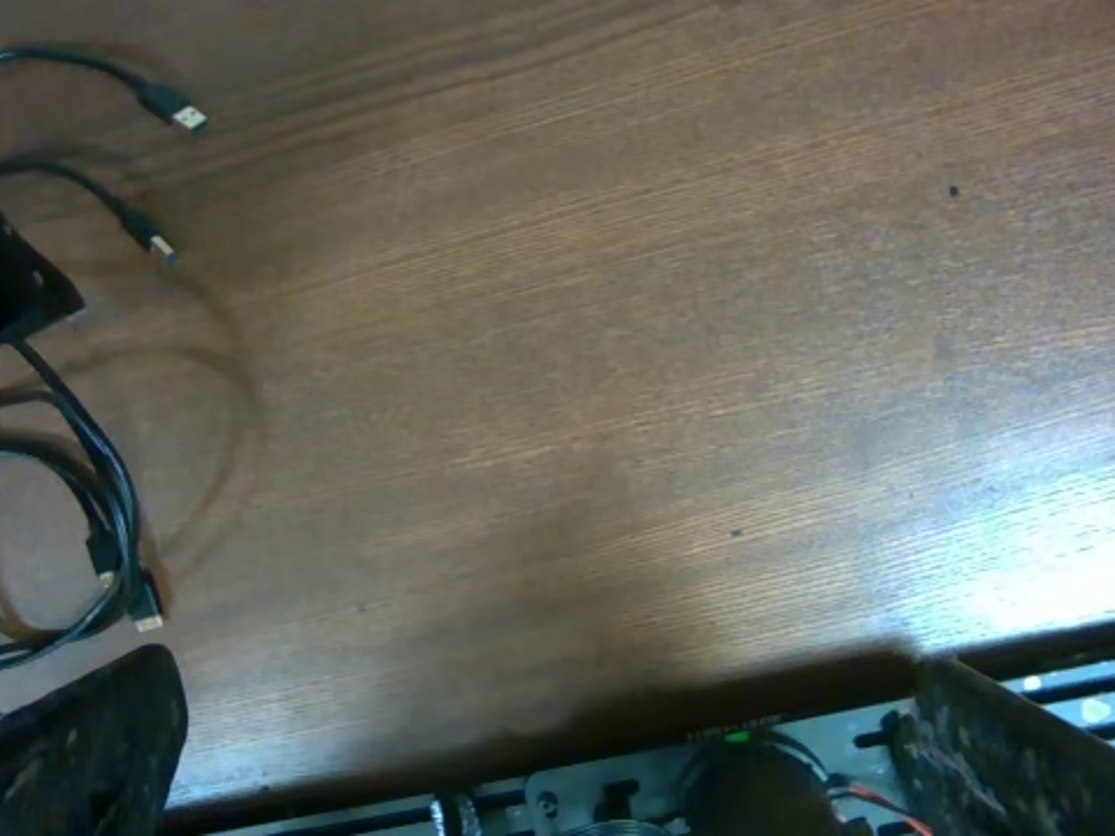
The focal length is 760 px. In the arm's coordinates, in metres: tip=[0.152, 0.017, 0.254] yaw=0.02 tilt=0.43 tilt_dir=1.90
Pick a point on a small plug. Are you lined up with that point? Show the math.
Small plug: pixel (166, 103)
Where the gripper would land: (633, 476)
Gap right in the image ≈ -0.242 m
Gap up in the image ≈ 0.190 m
Image right, in the arm's axes = (cos(yaw), sin(yaw)) = (cos(0.02), sin(0.02)) = (1.000, 0.020)
Image up, in the arm's axes = (-sin(yaw), cos(yaw)) = (-0.020, 1.000)
Move = gap right × image right + gap up × image up = -0.242 × (1.000, 0.020) + 0.190 × (-0.020, 1.000) = (-0.246, 0.185) m
Goal = tip + move = (0.152, 0.017) + (-0.246, 0.185) = (-0.094, 0.202) m
Distance to move = √((-0.246)² + 0.185²) = 0.308 m
Lined up (within 0.02 m)? 0.308 ≥ 0.02, so no
